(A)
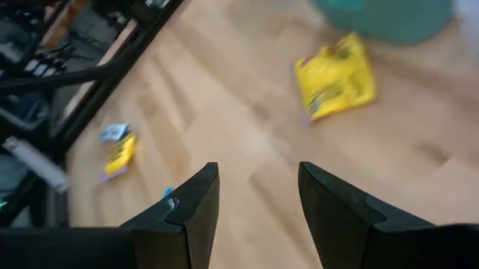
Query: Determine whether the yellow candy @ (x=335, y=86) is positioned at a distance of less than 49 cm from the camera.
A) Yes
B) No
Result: A
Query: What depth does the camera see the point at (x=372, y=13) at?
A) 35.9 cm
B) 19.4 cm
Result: B
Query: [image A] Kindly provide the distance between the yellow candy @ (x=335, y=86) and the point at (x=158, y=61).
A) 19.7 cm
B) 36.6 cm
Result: B
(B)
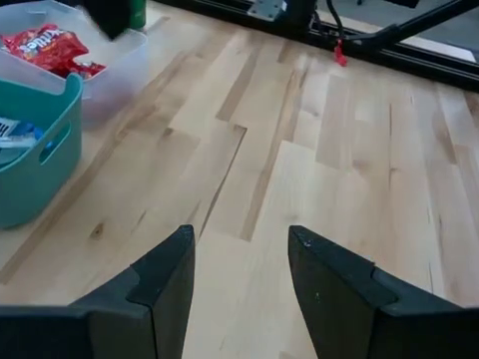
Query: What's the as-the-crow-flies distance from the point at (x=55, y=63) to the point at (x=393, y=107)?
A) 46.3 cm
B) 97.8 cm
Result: A
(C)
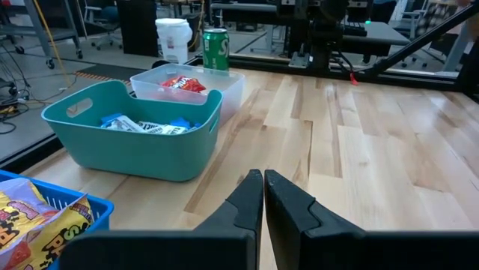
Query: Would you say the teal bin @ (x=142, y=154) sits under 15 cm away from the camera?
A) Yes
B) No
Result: B
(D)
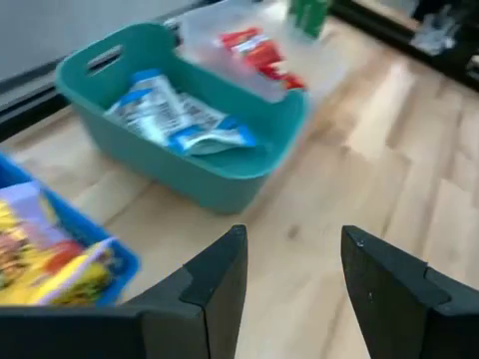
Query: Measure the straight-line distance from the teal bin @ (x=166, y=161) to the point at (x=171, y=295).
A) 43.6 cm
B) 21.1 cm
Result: B
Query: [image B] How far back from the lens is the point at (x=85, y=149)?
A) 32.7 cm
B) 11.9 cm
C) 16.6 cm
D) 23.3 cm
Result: A
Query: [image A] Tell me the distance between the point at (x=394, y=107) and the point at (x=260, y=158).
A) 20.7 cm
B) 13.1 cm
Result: B
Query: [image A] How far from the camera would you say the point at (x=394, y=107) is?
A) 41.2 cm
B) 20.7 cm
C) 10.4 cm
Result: B
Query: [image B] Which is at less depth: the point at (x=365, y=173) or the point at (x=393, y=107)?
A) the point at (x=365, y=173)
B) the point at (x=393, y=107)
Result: A
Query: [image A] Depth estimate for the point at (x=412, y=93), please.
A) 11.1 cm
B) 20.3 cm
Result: B
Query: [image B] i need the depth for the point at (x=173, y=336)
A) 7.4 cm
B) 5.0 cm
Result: A
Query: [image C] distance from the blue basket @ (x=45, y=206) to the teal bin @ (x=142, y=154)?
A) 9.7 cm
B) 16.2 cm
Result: A
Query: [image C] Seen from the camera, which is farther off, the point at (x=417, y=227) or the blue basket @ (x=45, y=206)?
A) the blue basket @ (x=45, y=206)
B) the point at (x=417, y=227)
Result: B
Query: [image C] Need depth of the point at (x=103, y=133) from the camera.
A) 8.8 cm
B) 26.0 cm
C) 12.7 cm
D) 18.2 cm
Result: B
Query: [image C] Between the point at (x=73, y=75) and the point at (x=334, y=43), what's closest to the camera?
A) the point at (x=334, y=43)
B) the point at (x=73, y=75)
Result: A
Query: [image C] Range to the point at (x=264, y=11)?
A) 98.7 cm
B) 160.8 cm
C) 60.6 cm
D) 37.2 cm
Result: A
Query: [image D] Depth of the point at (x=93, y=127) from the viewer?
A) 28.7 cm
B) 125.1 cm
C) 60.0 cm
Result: A
